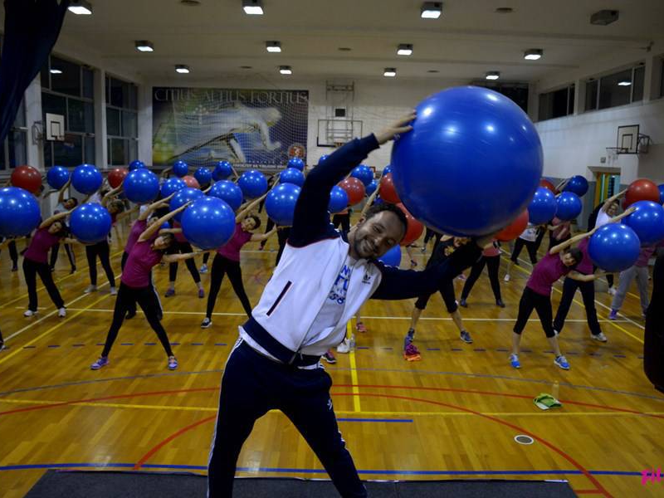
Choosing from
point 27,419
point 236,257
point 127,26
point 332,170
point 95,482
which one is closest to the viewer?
point 332,170

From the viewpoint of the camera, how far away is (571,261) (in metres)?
5.33

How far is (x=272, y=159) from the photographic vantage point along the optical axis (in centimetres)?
1987

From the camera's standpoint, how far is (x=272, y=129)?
64.9 feet

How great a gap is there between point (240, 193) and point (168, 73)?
46.7ft

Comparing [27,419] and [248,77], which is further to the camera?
[248,77]

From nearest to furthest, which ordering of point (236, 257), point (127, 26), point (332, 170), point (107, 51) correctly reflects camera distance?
point (332, 170) < point (236, 257) < point (127, 26) < point (107, 51)

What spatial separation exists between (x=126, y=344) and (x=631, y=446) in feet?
16.8

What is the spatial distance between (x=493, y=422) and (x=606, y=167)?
12013 millimetres

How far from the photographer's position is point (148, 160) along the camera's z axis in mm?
20434

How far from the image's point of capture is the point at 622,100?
13954 millimetres

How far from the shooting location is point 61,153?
48.8 feet

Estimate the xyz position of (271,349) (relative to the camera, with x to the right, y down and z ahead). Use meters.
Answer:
(-0.25, 0.42, 2.26)

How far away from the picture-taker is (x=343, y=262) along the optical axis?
2.28 metres

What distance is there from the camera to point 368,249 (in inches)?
89.6

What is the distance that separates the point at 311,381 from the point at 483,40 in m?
12.2

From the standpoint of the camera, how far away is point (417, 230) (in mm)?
5233

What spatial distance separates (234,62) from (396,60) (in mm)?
5183

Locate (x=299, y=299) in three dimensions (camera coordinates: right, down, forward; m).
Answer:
(-0.14, 0.21, 2.22)

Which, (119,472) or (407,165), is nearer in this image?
(407,165)

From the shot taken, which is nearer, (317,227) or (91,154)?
(317,227)

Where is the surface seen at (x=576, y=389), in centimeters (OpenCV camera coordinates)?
(241, 139, 528)

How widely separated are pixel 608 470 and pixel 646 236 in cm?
307
